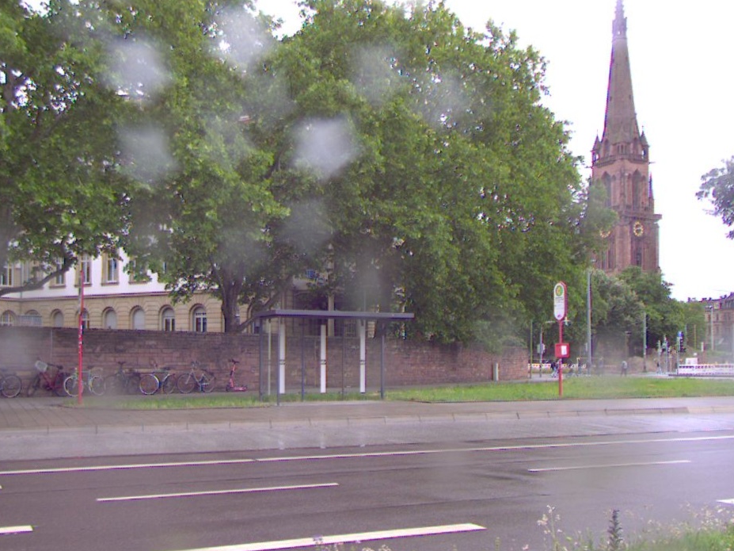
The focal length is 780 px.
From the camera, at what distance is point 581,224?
5090cm

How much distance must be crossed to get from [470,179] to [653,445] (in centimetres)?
1951

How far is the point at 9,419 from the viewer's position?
15125 mm

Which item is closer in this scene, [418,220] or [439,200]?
[418,220]

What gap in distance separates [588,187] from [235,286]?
1041 inches

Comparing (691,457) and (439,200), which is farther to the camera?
(439,200)

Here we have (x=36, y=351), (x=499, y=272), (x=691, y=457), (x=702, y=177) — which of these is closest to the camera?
(x=691, y=457)

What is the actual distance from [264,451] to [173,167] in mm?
11559

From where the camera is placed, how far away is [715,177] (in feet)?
134

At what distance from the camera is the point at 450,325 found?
45.3m

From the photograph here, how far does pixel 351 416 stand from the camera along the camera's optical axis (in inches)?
741

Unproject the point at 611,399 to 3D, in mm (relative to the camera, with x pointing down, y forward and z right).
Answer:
(3444, 23209, 6865)

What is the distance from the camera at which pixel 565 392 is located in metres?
25.8

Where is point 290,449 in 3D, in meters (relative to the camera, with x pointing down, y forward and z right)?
(2.79, 12.76, -1.28)

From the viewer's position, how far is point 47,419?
1554 cm

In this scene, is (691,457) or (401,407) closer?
(691,457)

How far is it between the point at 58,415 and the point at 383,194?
18.0 m

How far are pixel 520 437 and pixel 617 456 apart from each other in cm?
325

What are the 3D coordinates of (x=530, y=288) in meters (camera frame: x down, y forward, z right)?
(0.78, 46.51, 9.14)

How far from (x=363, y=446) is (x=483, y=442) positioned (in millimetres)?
2506

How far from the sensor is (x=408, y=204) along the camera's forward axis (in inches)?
1224

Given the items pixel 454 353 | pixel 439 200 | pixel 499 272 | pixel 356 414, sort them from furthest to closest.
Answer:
pixel 499 272, pixel 454 353, pixel 439 200, pixel 356 414

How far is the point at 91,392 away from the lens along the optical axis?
21.7 meters
